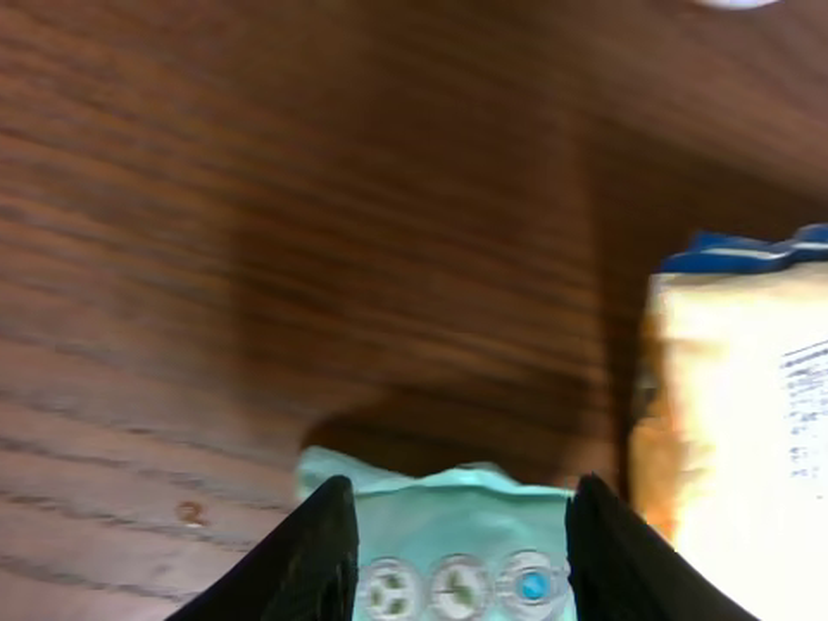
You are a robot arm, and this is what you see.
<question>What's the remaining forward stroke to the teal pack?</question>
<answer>About 1.9 cm, forward only.</answer>
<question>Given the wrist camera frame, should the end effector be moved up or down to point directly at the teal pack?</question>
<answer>Shift down.</answer>
